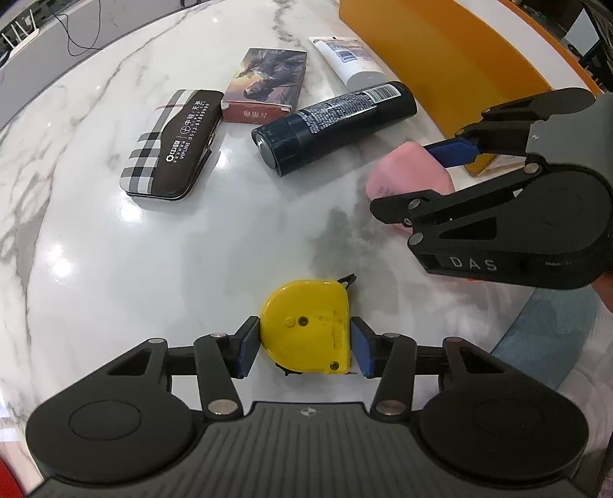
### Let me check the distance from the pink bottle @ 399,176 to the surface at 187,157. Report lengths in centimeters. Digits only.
14.0

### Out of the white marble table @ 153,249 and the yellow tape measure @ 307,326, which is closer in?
yellow tape measure

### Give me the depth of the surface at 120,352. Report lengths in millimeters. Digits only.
154

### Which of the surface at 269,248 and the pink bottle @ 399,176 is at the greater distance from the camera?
surface at 269,248

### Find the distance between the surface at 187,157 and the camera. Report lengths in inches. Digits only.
7.0

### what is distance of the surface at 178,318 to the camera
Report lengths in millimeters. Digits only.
165

